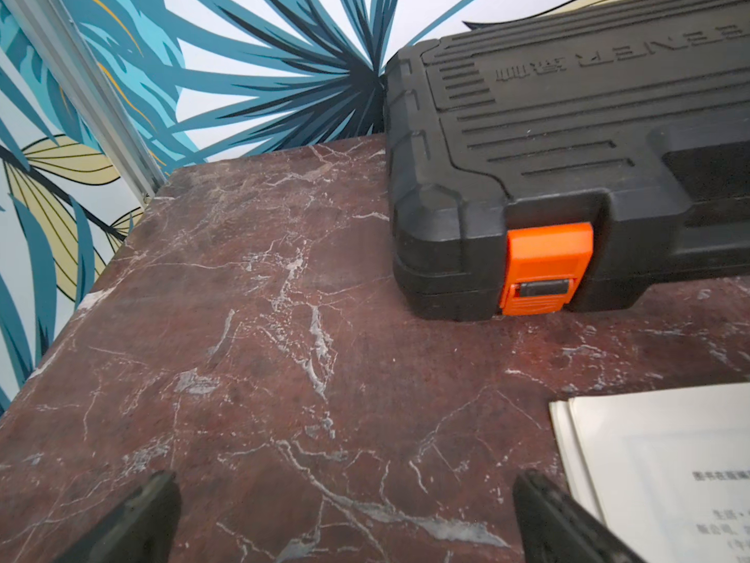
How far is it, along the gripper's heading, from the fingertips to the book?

Along the gripper's pointing direction, the book lies ahead of the fingertips by 36 mm.

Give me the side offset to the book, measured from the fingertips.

Laterally, the book lies away from the gripper tips by 155 mm to the right.

